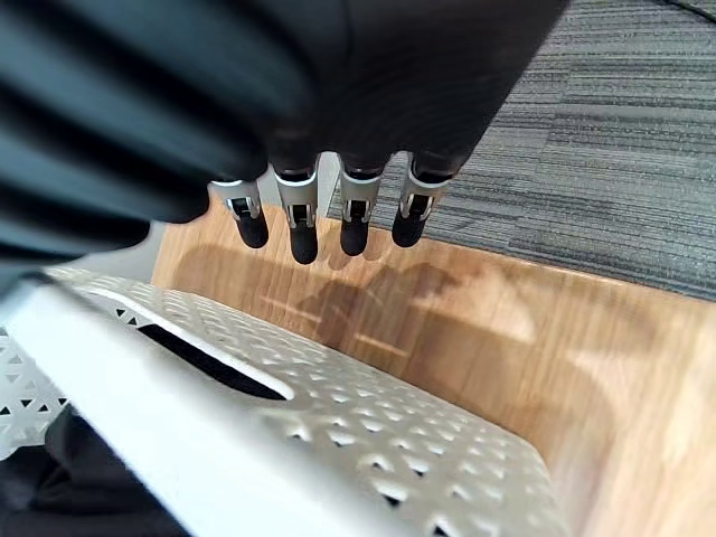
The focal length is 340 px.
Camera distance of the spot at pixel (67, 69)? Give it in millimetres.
Approximately 53 mm.
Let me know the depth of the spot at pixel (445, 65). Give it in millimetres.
About 63 mm from the camera.
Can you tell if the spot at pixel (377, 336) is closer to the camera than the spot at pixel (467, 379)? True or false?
false
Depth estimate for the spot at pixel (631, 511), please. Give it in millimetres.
It's 159 mm away.
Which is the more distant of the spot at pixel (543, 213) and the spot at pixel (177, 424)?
the spot at pixel (543, 213)
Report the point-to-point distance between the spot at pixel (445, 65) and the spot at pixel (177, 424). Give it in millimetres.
They're about 90 mm apart.
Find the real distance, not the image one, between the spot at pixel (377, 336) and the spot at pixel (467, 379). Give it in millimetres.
It's about 65 mm.
